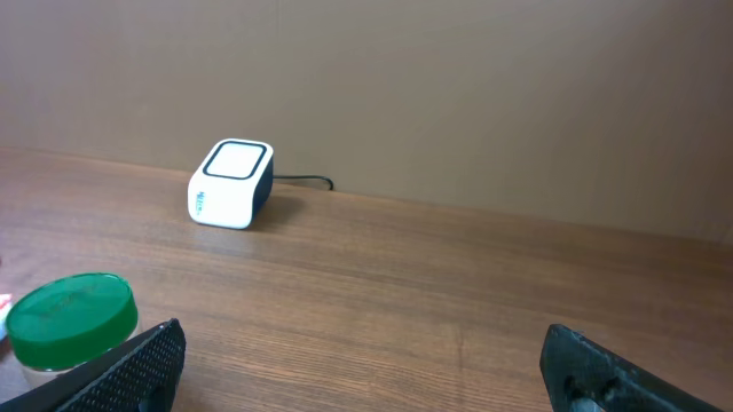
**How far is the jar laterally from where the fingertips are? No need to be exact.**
18cm left

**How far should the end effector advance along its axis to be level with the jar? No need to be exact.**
10cm

